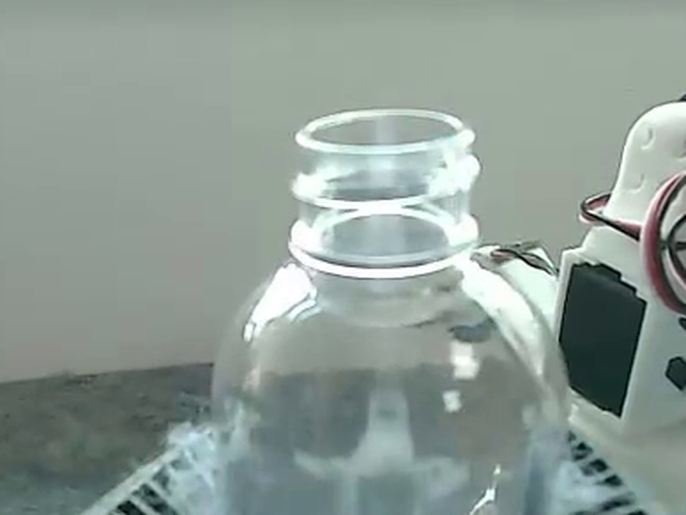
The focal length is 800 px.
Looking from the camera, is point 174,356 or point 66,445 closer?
point 66,445

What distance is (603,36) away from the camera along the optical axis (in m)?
0.472

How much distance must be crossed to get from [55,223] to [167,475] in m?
0.345

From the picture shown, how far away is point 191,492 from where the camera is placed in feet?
0.357

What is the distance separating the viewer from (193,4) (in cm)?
40.7

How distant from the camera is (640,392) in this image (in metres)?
0.202

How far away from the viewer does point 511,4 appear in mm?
452

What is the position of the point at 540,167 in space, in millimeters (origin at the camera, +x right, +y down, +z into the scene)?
(117, -53, 491)

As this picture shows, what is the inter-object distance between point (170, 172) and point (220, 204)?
0.033 meters

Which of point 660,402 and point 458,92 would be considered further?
point 458,92

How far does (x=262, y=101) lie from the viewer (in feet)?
1.424

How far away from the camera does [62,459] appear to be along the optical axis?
378mm

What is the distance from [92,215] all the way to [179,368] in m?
0.104

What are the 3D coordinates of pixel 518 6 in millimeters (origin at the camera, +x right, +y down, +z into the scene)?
(95, -135, 453)

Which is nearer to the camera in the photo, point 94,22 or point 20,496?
point 20,496

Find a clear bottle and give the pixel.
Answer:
[381, 422]

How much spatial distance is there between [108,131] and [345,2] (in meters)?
0.141

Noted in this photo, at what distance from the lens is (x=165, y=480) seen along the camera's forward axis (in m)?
0.109
